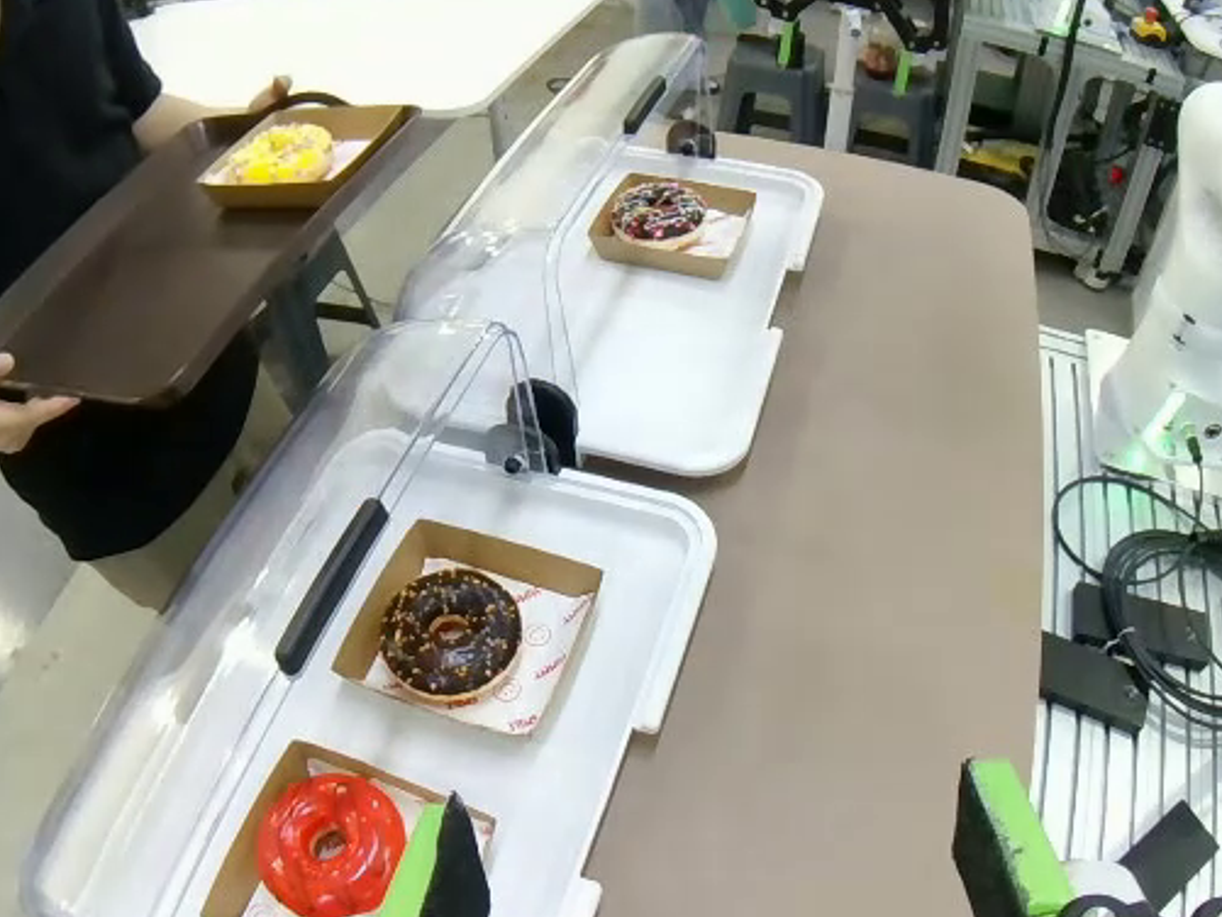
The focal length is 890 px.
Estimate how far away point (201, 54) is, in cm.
131.1
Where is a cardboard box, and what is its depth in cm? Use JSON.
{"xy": [732, 201], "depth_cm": 86.9}
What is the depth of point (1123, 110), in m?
2.058
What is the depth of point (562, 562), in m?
0.591
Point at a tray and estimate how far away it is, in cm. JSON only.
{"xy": [120, 315], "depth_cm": 51.4}
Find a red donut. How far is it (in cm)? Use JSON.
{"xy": [332, 835], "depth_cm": 47.8}
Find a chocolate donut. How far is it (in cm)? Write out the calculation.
Position in the image: (452, 625)
Endpoints: (402, 682), (499, 586)
Apparent size = √((499 − 402)² + (682 − 586)²) = 136 px
Physical size ≈ 9.0 cm
Distance = focal length × physical size / apparent size = 890 × 9.0 / 136 = 58.9 cm
